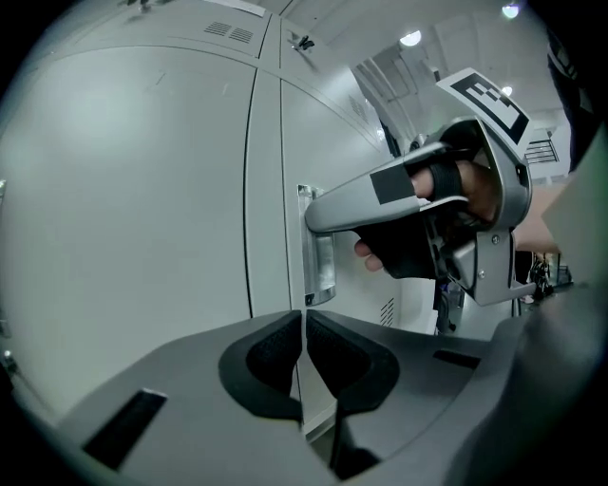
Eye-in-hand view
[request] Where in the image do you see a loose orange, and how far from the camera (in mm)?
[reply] Not in frame.
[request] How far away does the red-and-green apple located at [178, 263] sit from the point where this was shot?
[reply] No red-and-green apple in this image.
